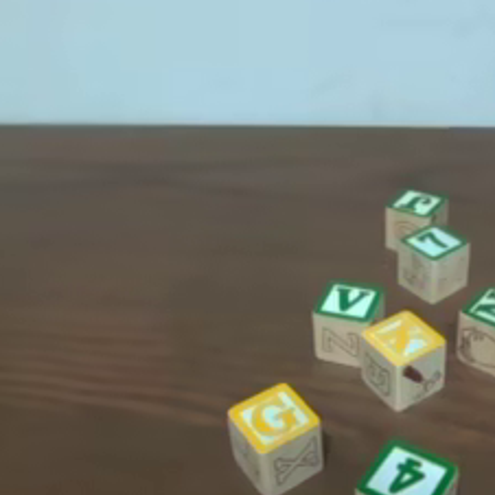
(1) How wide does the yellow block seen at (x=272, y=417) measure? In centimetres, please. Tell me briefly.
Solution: Maybe 2.9 centimetres.
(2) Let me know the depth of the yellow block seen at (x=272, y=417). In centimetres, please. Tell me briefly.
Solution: 29.9 centimetres from the camera.
